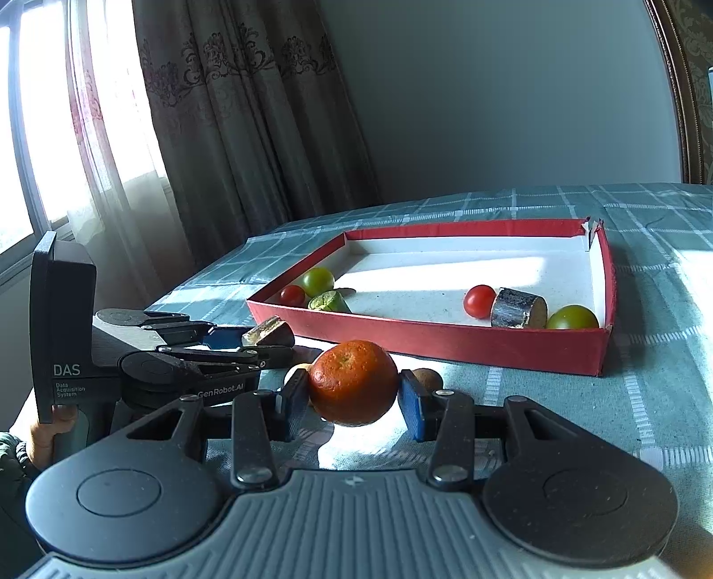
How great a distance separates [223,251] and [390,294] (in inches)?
34.34

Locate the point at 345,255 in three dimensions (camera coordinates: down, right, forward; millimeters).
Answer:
(-55, -10, 449)

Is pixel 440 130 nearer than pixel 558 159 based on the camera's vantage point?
No

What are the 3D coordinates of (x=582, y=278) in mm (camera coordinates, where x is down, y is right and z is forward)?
(-16, 207, 249)

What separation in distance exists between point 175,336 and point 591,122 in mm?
1150

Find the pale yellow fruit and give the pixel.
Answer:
[304,366]

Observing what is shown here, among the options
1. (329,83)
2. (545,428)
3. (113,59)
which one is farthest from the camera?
(329,83)

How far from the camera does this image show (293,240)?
0.65 m

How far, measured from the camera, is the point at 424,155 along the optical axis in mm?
1199

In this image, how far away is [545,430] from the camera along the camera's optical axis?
71 millimetres

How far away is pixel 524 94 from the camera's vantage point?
82.8 cm

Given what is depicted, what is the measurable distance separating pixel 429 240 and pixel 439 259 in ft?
0.11

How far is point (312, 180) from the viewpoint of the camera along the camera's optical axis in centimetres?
113.2

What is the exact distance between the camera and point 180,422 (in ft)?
0.23

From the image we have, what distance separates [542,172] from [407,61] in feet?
2.12

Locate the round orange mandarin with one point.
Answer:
[353, 382]

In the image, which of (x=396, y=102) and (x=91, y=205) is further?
(x=396, y=102)

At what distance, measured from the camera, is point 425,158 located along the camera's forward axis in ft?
3.96

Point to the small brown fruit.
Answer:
(428, 379)

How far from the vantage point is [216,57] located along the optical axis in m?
0.78
